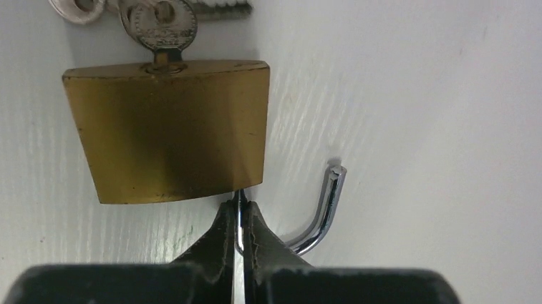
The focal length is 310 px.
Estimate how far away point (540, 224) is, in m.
0.229
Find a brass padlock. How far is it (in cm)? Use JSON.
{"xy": [170, 114], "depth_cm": 10.3}
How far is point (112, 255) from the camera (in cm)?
15.5
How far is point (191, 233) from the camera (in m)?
0.158
